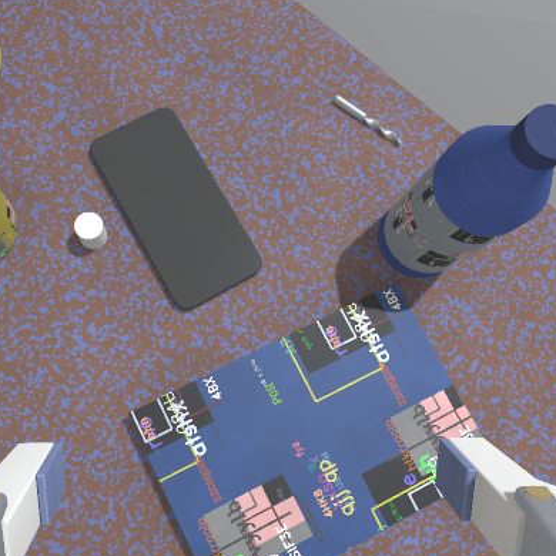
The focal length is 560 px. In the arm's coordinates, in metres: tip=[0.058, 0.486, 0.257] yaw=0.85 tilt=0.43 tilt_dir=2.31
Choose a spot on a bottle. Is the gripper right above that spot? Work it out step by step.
Bottle: pixel (478, 191)
Going straight down, the gripper lands at: (208, 439)
Gap right in the picture ≈ 0.149 m
Gap up in the picture ≈ 0.139 m
Picture right, in the arm's axes = (cos(yaw), sin(yaw)) = (cos(0.85), sin(0.85)) = (0.660, 0.751)
Picture up, in the arm's axes = (-sin(yaw), cos(yaw)) = (-0.751, 0.660)
Move = gap right × picture right + gap up × picture up = 0.149 × (0.660, 0.751) + 0.139 × (-0.751, 0.660) = (-0.006, 0.204) m
Target = tip + move = (0.058, 0.486) + (-0.006, 0.204) = (0.052, 0.690) m
Length of the move = √((-0.006)² + 0.204²) = 0.204 m
Lined up (within 0.02 m)? 0.204 ≥ 0.02, so no
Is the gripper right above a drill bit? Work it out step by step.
Drill bit: pixel (362, 117)
Going straight down, the gripper lands at: (208, 439)
Gap right in the picture ≈ 0.129 m
Gap up in the picture ≈ 0.256 m
Picture right, in the arm's axes = (cos(yaw), sin(yaw)) = (cos(0.85), sin(0.85)) = (0.660, 0.751)
Picture up, in the arm's axes = (-sin(yaw), cos(yaw)) = (-0.751, 0.660)
Move = gap right × picture right + gap up × picture up = 0.129 × (0.660, 0.751) + 0.256 × (-0.751, 0.660) = (-0.107, 0.266) m
Target = tip + move = (0.058, 0.486) + (-0.107, 0.266) = (-0.049, 0.752) m
Length of the move = √((-0.107)² + 0.266²) = 0.287 m
Lined up (within 0.02 m)? 0.287 ≥ 0.02, so no
